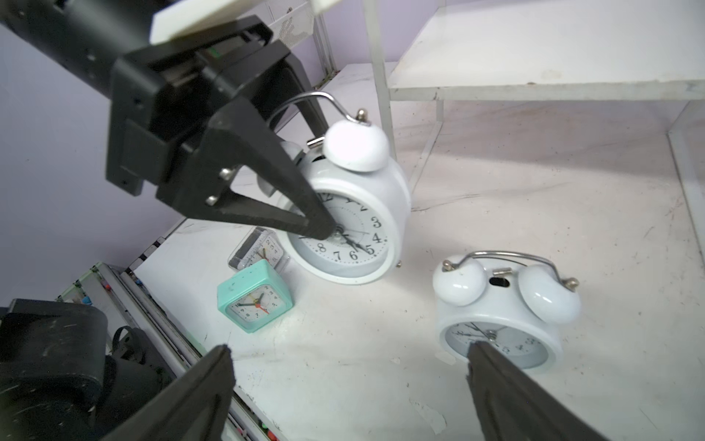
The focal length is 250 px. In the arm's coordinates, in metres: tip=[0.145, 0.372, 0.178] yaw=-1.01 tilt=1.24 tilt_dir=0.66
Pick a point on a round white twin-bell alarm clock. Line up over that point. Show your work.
Round white twin-bell alarm clock: pixel (355, 228)
Spot straight below the gripper: (401, 418)
Offset right in the picture ≈ -0.001 m
Offset up in the picture ≈ 0.072 m
Picture right, in the arm's axes = (cos(yaw), sin(yaw)) = (cos(-1.01), sin(-1.01)) = (0.532, -0.847)
Picture up, in the arm's axes = (-sin(yaw), cos(yaw)) = (0.847, 0.532)
Move = offset right × picture right + offset up × picture up = -0.001 × (0.532, -0.847) + 0.072 × (0.847, 0.532) = (0.060, 0.039) m
Goal = tip + move = (0.145, 0.372) + (0.060, 0.039) = (0.205, 0.411) m
Distance to move = √(0.060² + 0.039²) = 0.072 m
Lined up already (within 0.02 m)? 0.072 ≥ 0.02, so no
